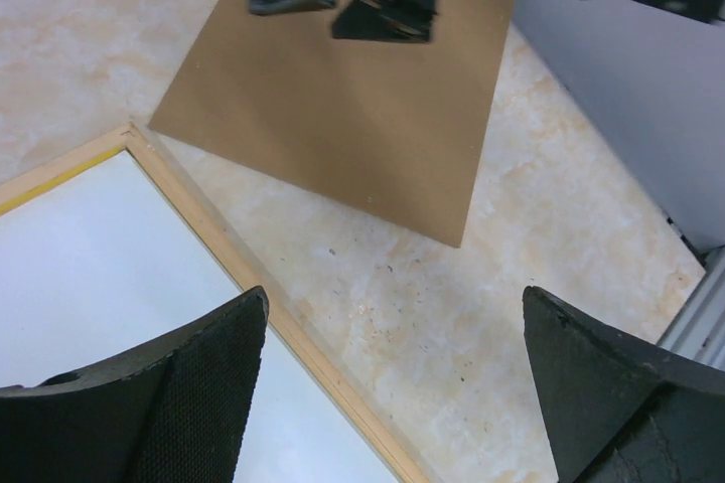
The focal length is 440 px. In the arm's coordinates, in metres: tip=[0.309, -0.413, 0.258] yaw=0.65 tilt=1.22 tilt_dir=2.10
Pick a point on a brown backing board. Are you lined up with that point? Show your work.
Brown backing board: pixel (351, 116)
Going straight down, the gripper lands at: (305, 352)
Error right in the picture ≈ 0.030 m
Error up in the picture ≈ 0.233 m
Picture right, in the arm's axes = (cos(yaw), sin(yaw)) = (cos(0.65), sin(0.65)) = (0.796, 0.605)
Picture up, in the arm's axes = (-sin(yaw), cos(yaw)) = (-0.605, 0.796)
Move = error right × picture right + error up × picture up = 0.030 × (0.796, 0.605) + 0.233 × (-0.605, 0.796) = (-0.117, 0.204) m
New position = tip + move = (0.309, -0.413) + (-0.117, 0.204) = (0.192, -0.209) m
Distance to move = √((-0.117)² + 0.204²) = 0.235 m
Lined up (within 0.02 m)? 0.235 ≥ 0.02, so no
